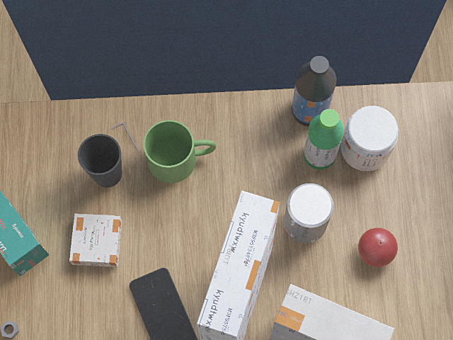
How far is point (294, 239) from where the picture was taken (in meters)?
1.51

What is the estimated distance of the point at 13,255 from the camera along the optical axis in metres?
1.43

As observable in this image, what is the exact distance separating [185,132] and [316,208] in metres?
0.27

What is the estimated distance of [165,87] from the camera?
2.29 meters

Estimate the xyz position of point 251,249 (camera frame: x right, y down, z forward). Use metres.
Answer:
(0.034, 0.107, 1.200)

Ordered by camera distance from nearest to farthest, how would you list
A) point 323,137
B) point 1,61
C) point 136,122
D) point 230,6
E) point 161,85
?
1. point 323,137
2. point 136,122
3. point 230,6
4. point 161,85
5. point 1,61

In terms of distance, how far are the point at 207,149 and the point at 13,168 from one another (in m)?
0.34

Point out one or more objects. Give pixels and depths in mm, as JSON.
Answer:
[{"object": "box", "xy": [95, 240], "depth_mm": 1490}, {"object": "can", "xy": [308, 212], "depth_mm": 1420}]

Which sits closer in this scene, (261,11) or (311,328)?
(311,328)

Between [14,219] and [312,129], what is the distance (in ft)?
1.66

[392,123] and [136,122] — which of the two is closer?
[392,123]

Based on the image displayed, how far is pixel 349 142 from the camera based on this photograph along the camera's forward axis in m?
1.49

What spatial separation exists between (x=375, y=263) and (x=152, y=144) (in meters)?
0.43

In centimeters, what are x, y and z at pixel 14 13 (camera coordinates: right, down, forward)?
(-44.8, -33.1, 188.4)

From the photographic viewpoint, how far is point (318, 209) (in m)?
1.42

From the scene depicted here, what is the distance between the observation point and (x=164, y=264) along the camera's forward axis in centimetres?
150.7

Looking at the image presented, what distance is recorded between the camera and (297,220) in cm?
141.7

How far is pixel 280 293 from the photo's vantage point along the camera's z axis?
1490 mm
